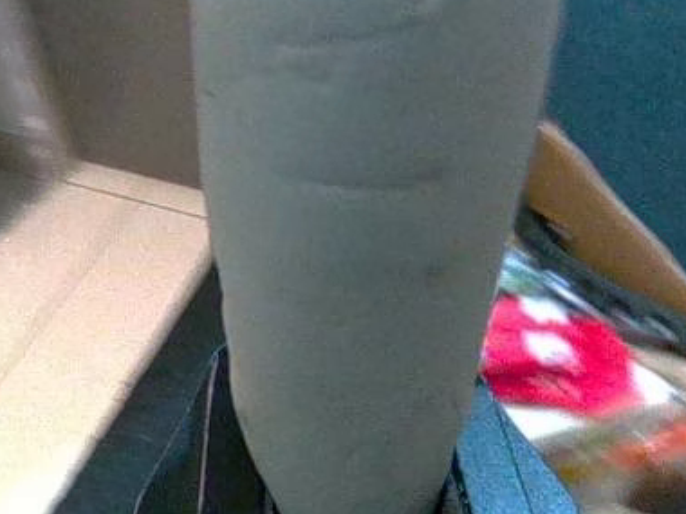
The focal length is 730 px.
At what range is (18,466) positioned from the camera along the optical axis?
0.870m

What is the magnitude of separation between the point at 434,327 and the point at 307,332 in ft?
0.033

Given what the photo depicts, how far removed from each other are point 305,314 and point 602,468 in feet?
2.516

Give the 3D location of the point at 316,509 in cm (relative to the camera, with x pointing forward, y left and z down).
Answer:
(6.9, 0.3, 2.4)

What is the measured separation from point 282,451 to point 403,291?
0.065ft

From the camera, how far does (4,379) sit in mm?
939

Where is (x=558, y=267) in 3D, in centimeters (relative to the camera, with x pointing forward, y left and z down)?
(97.1, -27.4, 1.4)

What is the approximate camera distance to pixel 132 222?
1.128 meters

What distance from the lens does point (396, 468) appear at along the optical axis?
0.218ft

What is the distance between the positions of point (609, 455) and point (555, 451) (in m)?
0.053

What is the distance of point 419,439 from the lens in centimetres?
6.5

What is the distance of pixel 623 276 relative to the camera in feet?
3.042

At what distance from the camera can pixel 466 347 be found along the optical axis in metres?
0.062

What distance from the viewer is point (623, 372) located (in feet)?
2.614

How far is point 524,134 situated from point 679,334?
857 millimetres

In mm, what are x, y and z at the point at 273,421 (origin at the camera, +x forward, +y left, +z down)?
(64, 6, 14)

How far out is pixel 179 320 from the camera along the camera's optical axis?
1.012m
